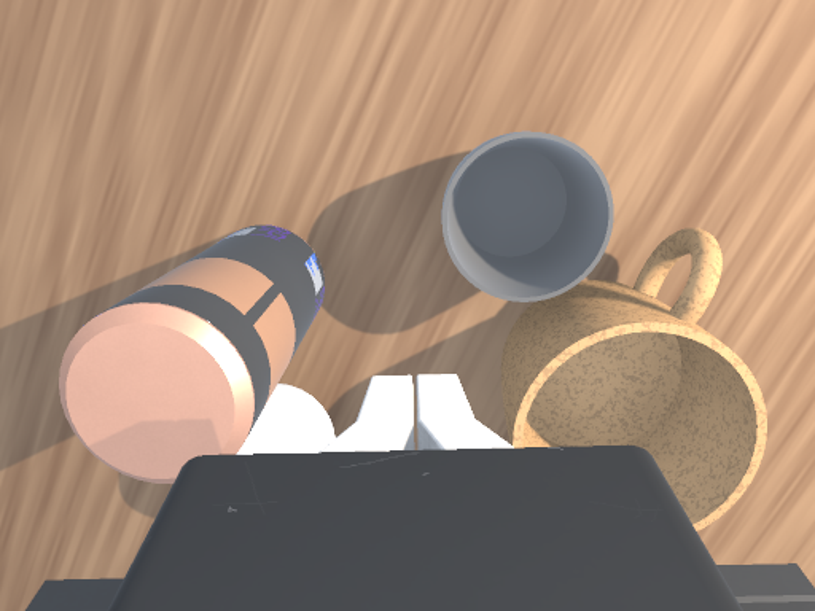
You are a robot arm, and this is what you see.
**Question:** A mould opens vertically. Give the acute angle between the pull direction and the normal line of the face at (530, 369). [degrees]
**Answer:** 90

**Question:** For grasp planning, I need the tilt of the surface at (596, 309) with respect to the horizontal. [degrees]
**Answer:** 88

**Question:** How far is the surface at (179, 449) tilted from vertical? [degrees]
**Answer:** 90

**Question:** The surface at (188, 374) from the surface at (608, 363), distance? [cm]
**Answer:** 20

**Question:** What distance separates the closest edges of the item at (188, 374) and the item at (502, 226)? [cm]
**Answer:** 6

